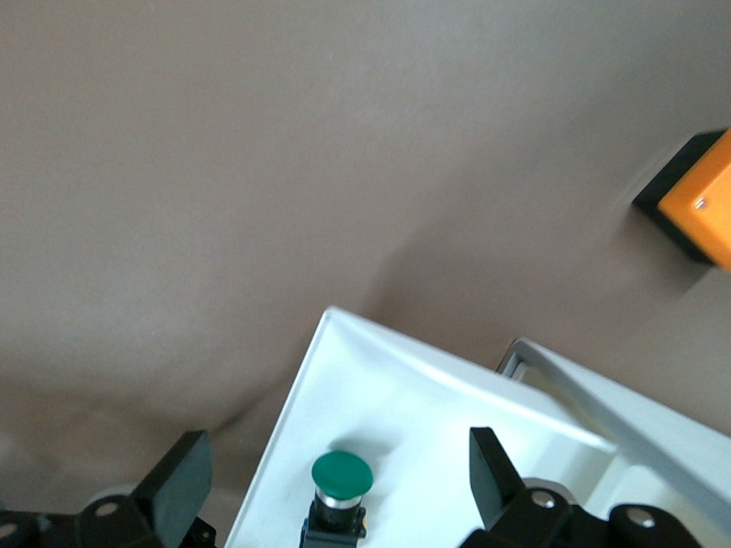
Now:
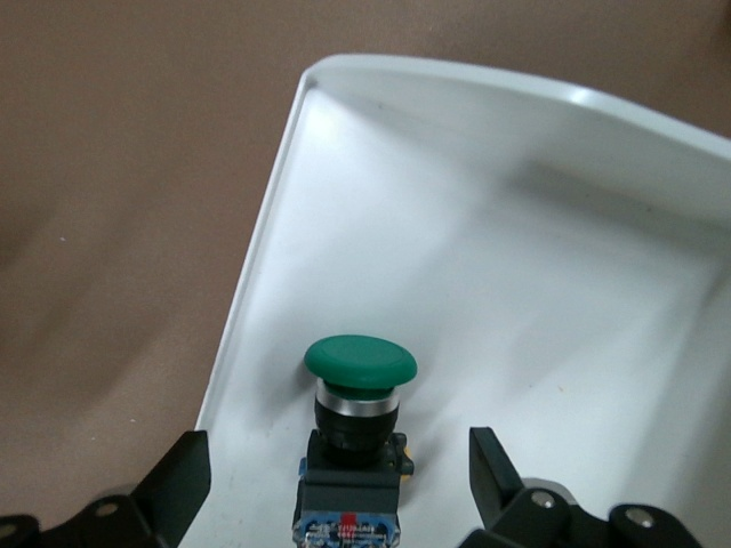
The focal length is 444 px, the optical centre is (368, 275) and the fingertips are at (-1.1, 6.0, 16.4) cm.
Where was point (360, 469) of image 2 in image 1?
[337, 532]
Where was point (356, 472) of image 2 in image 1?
[335, 534]
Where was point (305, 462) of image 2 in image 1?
[307, 522]
